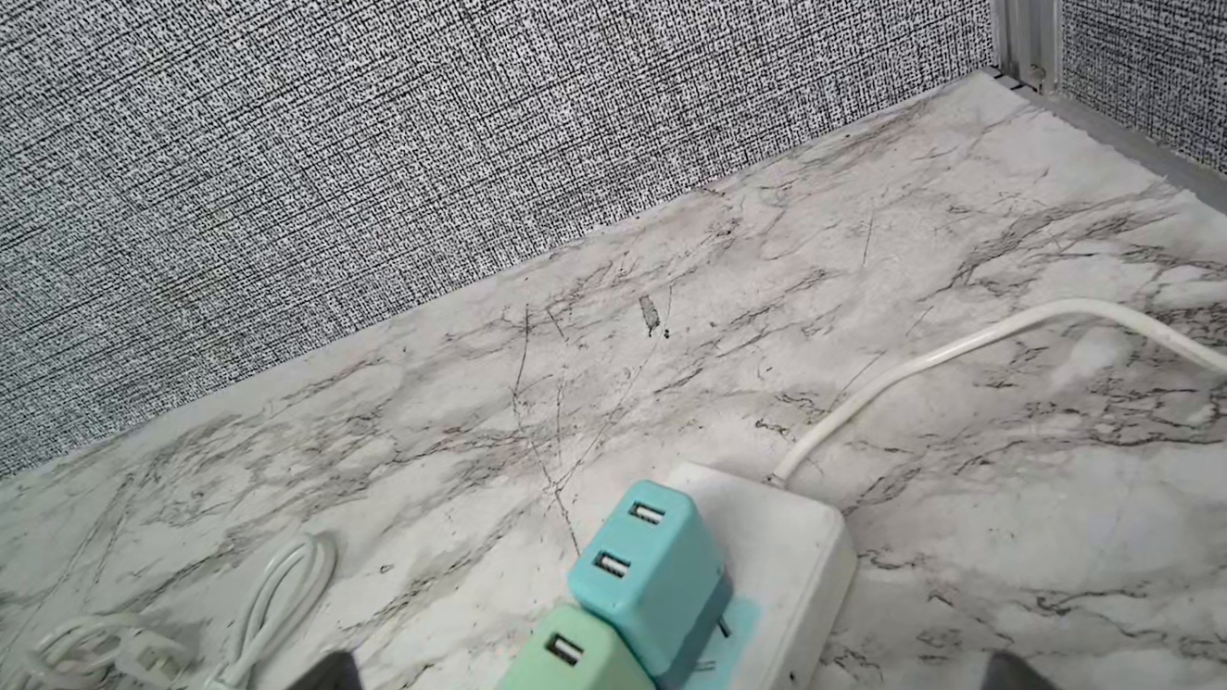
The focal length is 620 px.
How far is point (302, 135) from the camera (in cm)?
53.1
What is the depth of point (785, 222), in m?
0.45
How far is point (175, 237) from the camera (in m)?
0.57
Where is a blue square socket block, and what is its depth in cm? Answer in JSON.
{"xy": [649, 575], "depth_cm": 17.8}
